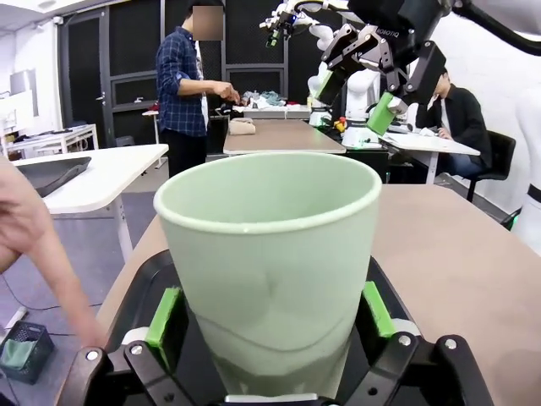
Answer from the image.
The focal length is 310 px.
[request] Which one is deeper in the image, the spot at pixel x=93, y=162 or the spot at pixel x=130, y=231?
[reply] The spot at pixel x=130, y=231.
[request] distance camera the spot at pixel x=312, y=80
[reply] 2.32 m.
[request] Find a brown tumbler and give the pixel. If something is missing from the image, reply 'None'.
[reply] None
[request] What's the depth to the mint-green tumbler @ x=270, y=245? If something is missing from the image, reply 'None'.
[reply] 0.08 m.
